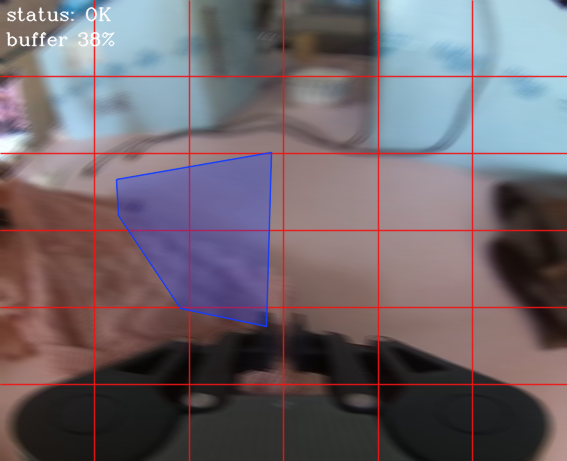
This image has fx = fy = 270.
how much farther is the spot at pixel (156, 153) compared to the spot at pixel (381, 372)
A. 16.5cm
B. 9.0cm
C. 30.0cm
C
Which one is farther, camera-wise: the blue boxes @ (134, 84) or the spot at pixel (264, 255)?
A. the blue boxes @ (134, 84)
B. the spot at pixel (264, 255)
A
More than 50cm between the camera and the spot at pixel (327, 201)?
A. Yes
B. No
B
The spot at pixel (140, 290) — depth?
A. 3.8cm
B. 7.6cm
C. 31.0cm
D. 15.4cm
D
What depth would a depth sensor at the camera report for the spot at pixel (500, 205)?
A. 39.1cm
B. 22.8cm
B
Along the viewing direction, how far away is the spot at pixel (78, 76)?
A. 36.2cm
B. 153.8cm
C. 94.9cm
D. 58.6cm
A
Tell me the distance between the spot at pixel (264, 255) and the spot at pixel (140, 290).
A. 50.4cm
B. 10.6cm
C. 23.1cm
B
